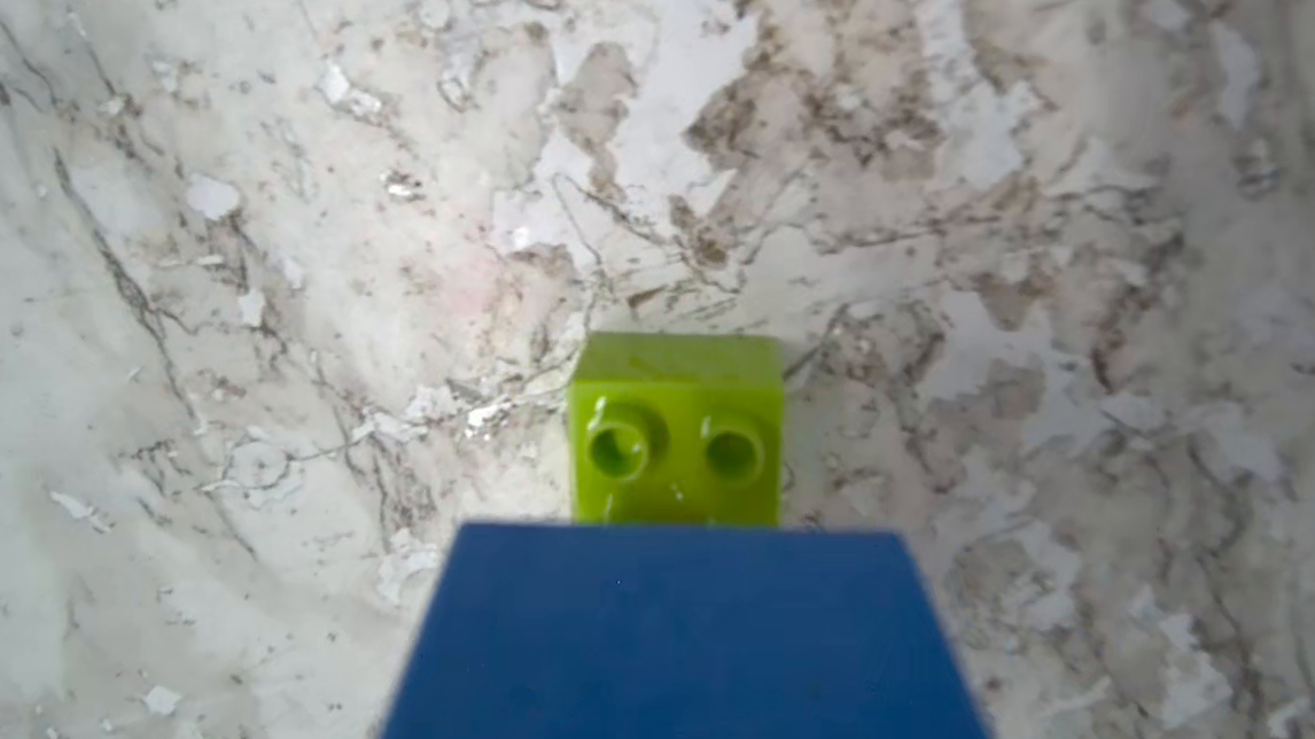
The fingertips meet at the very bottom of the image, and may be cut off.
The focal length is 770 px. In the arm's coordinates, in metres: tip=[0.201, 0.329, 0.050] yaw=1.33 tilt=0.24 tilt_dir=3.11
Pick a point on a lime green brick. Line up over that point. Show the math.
Lime green brick: pixel (677, 435)
Going straight down, the gripper lands at: (660, 509)
Gap right in the picture ≈ 0.003 m
Gap up in the picture ≈ 0.024 m
Picture right, in the arm's axes = (cos(yaw), sin(yaw)) = (cos(1.33), sin(1.33)) = (0.238, 0.971)
Picture up, in the arm's axes = (-sin(yaw), cos(yaw)) = (-0.971, 0.238)
Move = gap right · picture right + gap up · picture up = 0.003 · (0.238, 0.971) + 0.024 · (-0.971, 0.238) = (-0.023, 0.009) m
Target = tip + move = (0.201, 0.329) + (-0.023, 0.009) = (0.178, 0.338) m
Length of the move = √((-0.023)² + 0.009²) = 0.025 m
Lined up to begin with (within 0.02 m)? 0.025 ≥ 0.02, so no
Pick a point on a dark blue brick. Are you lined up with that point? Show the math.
Dark blue brick: pixel (686, 725)
Going straight down, the gripper lands at: (660, 509)
Gap right in the picture ≈ 0.004 m
Gap up in the picture ≈ 0.025 m (measured parallel to the ground, though from here the point appears below the landing spot)
Picture right, in the arm's axes = (cos(yaw), sin(yaw)) = (cos(1.33), sin(1.33)) = (0.238, 0.971)
Picture up, in the arm's axes = (-sin(yaw), cos(yaw)) = (-0.971, 0.238)
Move = gap right · picture right + gap up · picture up = 0.004 · (0.238, 0.971) + 0.025 · (-0.971, 0.238) = (-0.023, 0.010) m
Target = tip + move = (0.201, 0.329) + (-0.023, 0.010) = (0.178, 0.339) m
Length of the move = √((-0.023)² + 0.010²) = 0.025 m
Lined up (within 0.02 m)? 0.025 ≥ 0.02, so no
